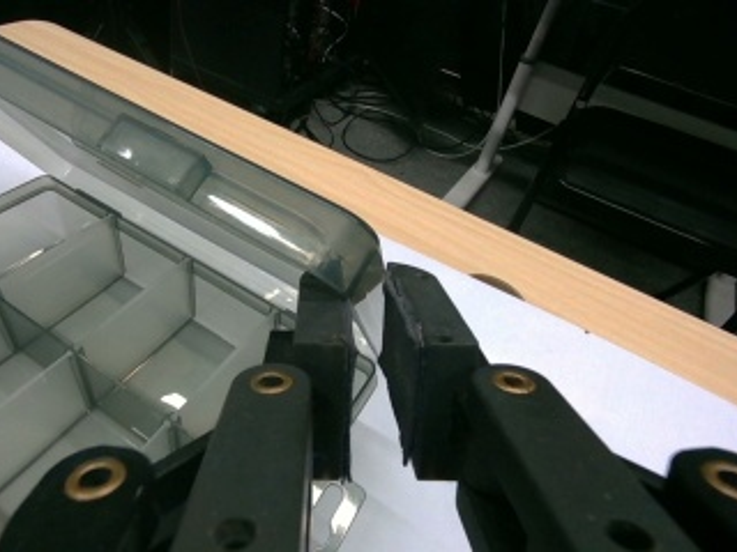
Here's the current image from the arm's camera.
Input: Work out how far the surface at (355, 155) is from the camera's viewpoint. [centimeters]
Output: 158.9 centimeters.
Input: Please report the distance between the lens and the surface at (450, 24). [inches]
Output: 57.5 inches.
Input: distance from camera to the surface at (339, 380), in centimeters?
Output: 7.7 centimeters.
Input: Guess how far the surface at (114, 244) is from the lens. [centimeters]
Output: 23.7 centimeters.
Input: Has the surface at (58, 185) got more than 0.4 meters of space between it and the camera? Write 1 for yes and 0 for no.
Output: 0
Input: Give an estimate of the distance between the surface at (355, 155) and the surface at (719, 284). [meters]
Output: 1.086 meters.
